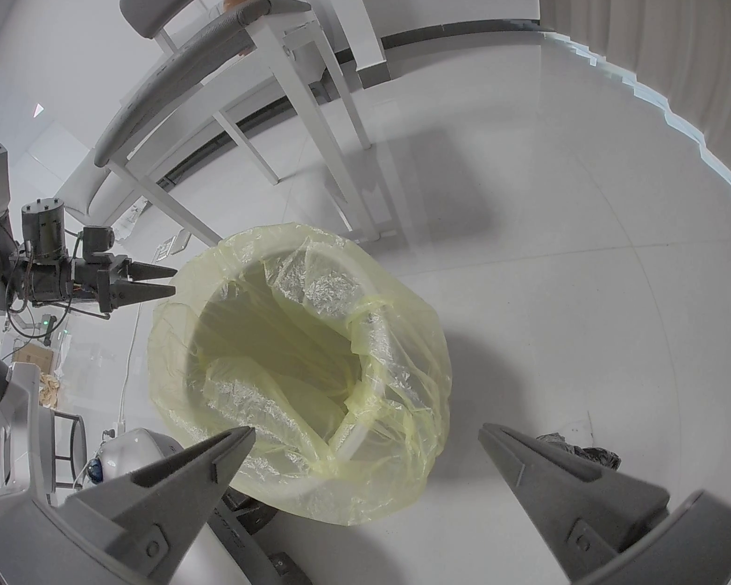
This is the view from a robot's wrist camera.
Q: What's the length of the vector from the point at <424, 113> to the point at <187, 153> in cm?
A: 130cm
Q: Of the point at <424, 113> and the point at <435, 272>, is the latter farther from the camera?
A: no
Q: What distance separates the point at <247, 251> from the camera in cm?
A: 23cm
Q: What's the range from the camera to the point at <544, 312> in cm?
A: 33cm
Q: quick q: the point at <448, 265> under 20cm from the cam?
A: no
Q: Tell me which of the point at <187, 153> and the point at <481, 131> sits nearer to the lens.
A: the point at <481, 131>
